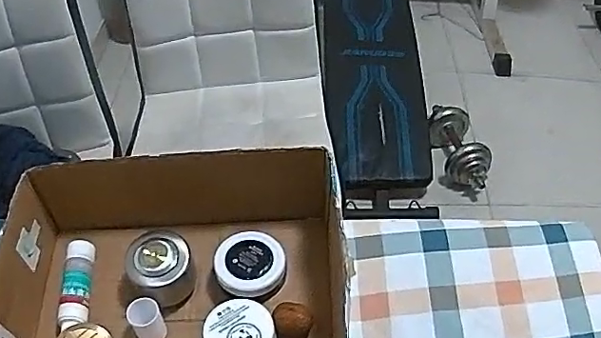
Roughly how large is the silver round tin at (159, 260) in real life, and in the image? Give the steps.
True size ≈ 7.2 cm
Edge pixels: (159, 230), (159, 304)
Size in pixels = 304 − 230 = 74 px
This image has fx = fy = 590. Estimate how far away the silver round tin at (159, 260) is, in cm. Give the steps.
Distance from the camera = focal length × true size / size in pixels = 590 × 7.2 / 74 = 57.4 cm
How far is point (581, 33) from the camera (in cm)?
192.4
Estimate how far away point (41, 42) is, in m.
0.951
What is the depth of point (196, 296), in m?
0.584
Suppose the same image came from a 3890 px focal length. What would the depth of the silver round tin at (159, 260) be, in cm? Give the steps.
Distance from the camera = focal length × true size / size in pixels = 3890 × 7.2 / 74 = 378.5 cm
